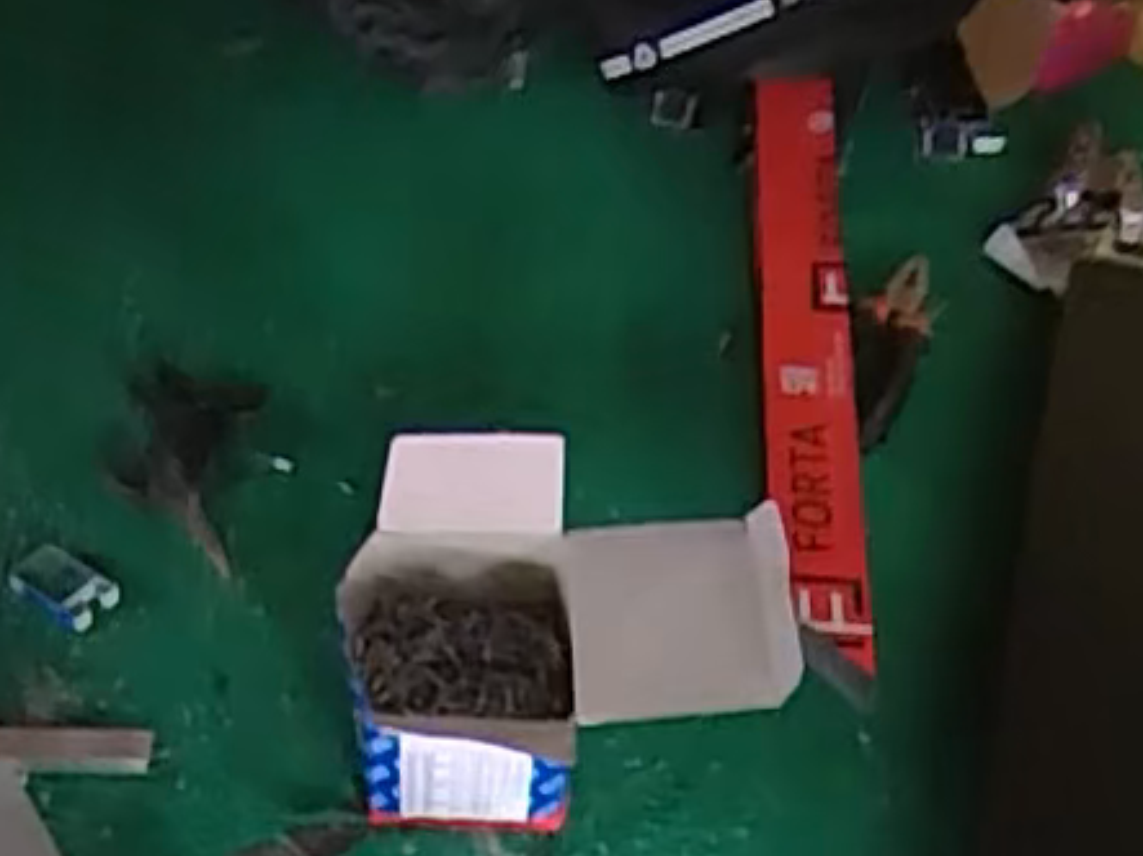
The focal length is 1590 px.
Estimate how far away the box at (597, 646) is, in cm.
75.4
